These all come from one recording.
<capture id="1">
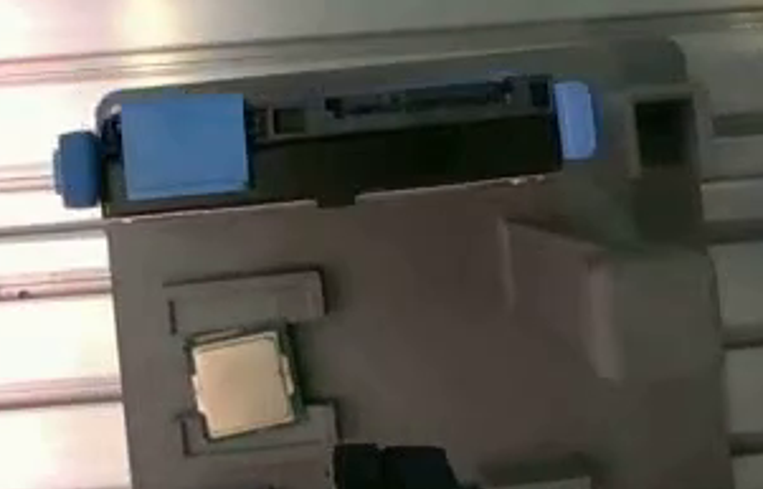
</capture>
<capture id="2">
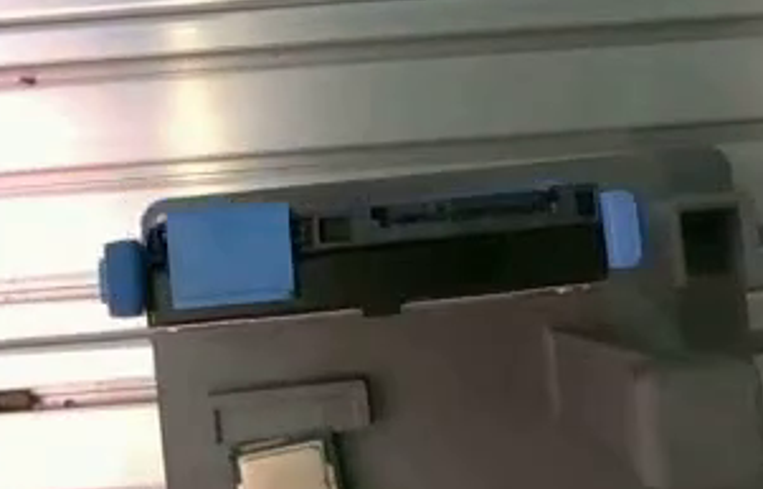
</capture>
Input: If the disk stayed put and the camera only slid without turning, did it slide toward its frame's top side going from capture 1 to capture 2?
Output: yes
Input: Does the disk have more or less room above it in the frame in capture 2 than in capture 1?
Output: more
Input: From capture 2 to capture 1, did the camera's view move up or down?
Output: down
